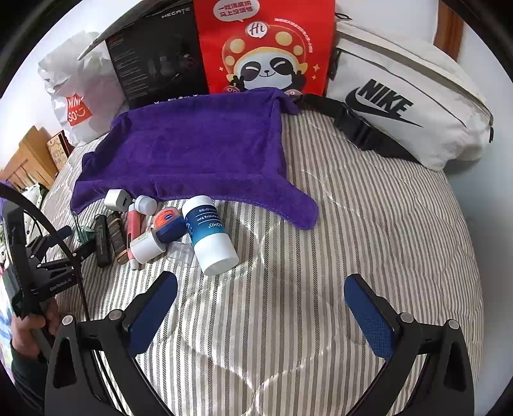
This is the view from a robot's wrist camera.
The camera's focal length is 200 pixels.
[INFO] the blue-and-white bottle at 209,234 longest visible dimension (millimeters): 80
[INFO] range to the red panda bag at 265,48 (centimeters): 24
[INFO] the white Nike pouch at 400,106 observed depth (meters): 0.21
